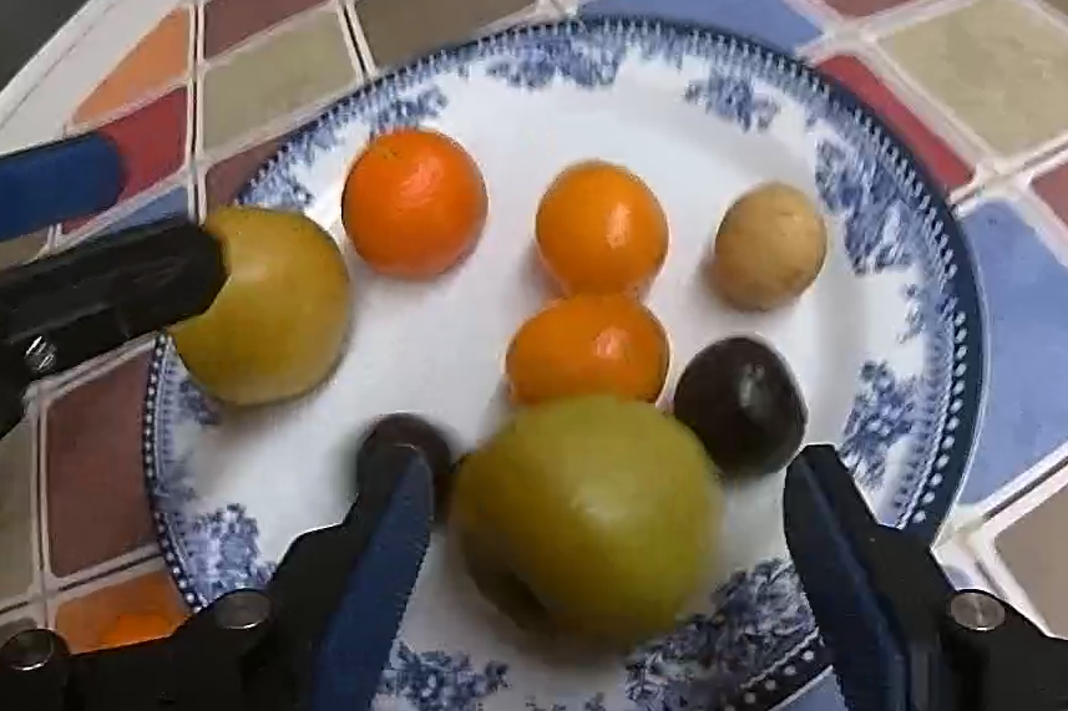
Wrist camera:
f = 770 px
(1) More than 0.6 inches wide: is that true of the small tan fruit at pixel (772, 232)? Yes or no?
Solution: Yes.
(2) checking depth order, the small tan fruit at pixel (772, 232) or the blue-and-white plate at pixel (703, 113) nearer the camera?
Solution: The small tan fruit.
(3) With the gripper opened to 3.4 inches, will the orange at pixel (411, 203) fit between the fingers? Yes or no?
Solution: Yes.
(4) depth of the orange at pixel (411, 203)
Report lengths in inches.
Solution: 7 inches.
